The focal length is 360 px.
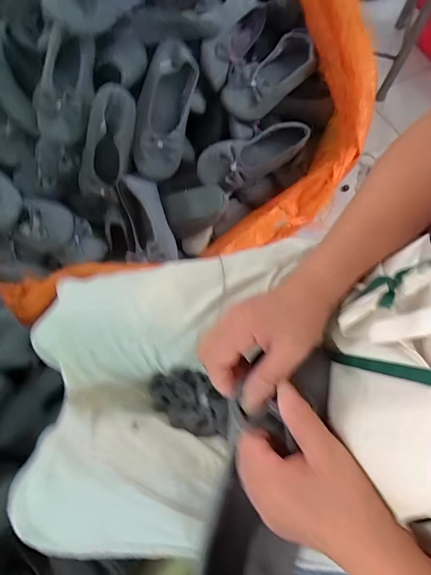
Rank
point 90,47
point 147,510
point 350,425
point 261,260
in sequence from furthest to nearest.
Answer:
point 90,47 > point 261,260 > point 147,510 > point 350,425

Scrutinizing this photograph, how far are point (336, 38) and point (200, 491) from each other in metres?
0.85

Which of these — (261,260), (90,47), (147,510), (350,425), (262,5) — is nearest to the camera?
(350,425)

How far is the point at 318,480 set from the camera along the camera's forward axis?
236 mm

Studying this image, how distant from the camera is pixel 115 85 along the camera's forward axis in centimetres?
59.8

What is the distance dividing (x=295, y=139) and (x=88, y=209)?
0.46 m

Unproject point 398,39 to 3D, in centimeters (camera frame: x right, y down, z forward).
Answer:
(61.0, -82.8, 119.1)

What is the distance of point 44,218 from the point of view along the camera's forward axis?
2.295ft

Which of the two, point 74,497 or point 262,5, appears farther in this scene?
point 262,5

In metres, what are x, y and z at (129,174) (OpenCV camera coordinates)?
(-0.164, -0.217, 0.685)

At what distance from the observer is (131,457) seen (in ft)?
1.17

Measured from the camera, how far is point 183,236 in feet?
2.44

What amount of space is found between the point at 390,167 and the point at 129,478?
381 millimetres

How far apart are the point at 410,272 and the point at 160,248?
0.49 m

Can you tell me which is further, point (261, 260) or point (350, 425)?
point (261, 260)

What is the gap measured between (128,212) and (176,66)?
11.04 inches

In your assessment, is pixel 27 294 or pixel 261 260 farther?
pixel 27 294

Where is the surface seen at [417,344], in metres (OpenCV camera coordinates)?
(0.127, 0.036, 0.225)

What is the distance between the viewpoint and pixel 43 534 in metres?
0.36

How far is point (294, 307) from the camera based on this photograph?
28.6cm

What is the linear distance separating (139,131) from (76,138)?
12.5cm

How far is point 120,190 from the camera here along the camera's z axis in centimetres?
68.7

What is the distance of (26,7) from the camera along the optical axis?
73.7 centimetres
